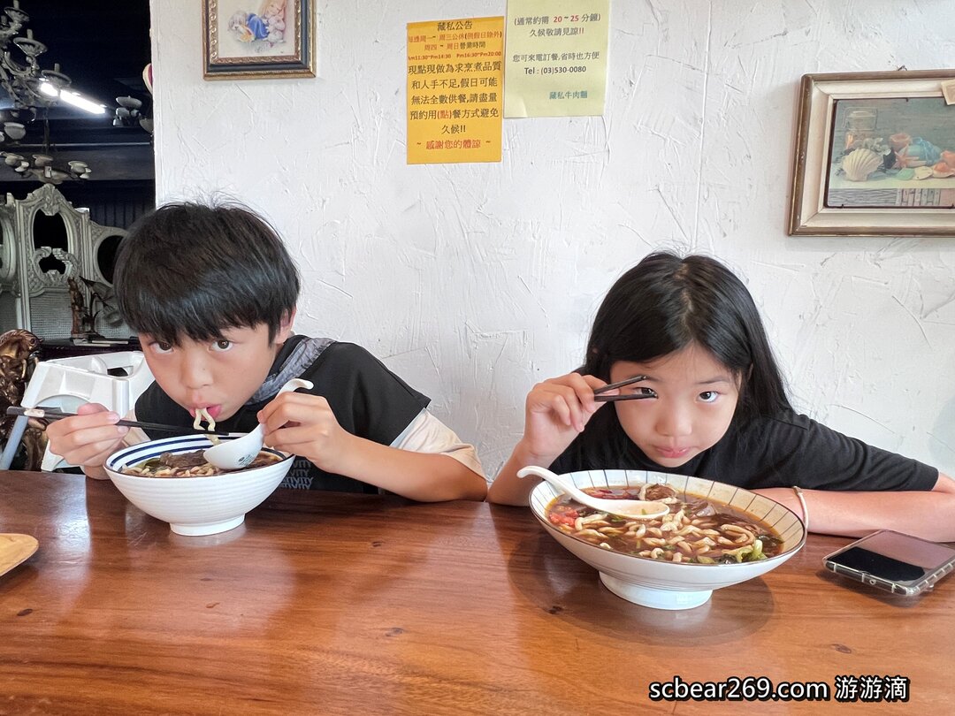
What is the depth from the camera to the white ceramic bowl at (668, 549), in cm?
69.4
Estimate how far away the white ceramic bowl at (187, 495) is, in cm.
85.8
